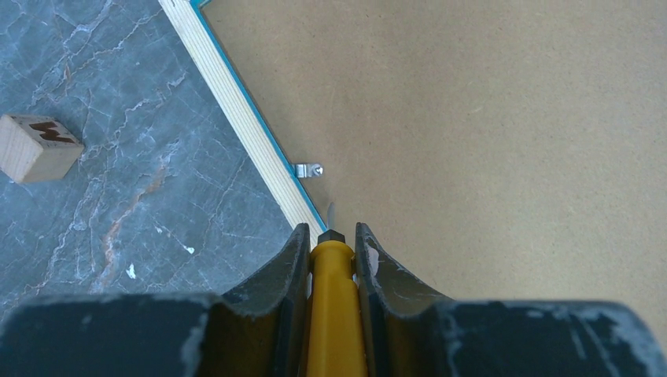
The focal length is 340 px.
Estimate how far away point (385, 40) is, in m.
0.18
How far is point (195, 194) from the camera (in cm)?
21.9
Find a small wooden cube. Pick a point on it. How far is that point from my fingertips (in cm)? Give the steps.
Where the fingertips would meet: pixel (334, 232), depth ≈ 14.9 cm
Small wooden cube: pixel (40, 148), depth ≈ 19.4 cm
Ahead = object depth - fingertip depth = 19.4 - 14.9 = 4.5 cm
Right of the fingertips ≈ -17.0 cm
Down from the fingertips ≈ -4.2 cm
Straight-line distance = √(ahead² + right² + down²) = √(4.5² + (-17.0)² + (-4.2)²) = 18.1 cm
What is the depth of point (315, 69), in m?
0.19
